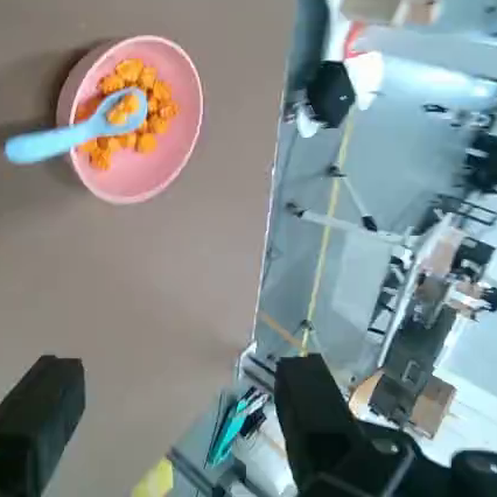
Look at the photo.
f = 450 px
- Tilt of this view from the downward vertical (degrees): 63°
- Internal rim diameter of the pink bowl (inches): 5.1 inches
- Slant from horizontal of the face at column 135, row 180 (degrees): 69°
